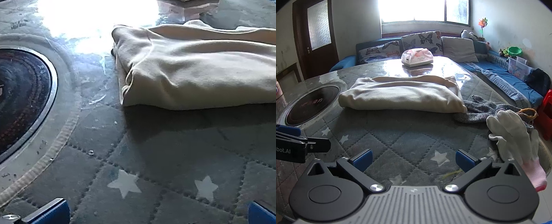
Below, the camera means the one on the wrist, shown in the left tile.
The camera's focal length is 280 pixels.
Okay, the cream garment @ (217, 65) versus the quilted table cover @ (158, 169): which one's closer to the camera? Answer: the quilted table cover
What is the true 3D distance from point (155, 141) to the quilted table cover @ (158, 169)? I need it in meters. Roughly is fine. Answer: 0.03 m
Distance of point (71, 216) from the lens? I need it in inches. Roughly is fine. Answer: 7 in
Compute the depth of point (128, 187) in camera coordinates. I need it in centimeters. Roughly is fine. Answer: 20 cm
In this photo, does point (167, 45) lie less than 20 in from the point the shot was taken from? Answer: yes
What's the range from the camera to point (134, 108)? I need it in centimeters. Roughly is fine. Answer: 26 cm
